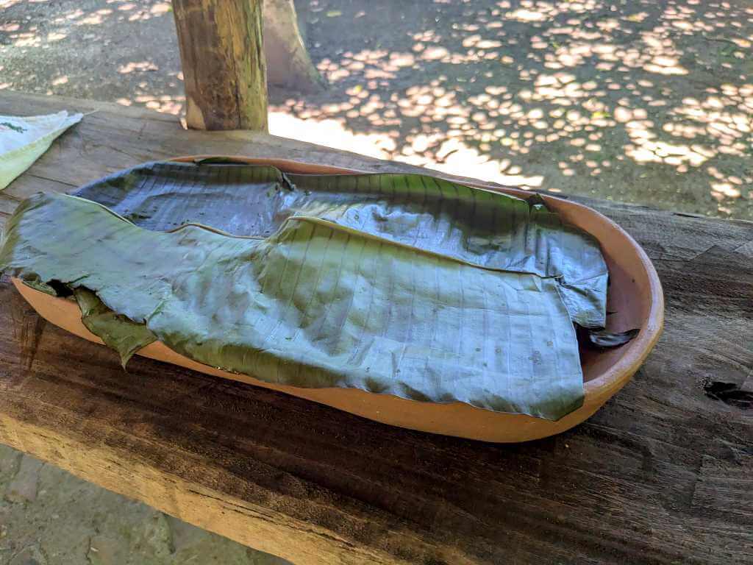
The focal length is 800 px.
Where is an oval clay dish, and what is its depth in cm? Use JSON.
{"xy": [465, 417], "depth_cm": 65.0}
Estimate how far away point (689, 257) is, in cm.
86.9
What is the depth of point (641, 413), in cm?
72.1
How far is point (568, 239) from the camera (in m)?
0.800
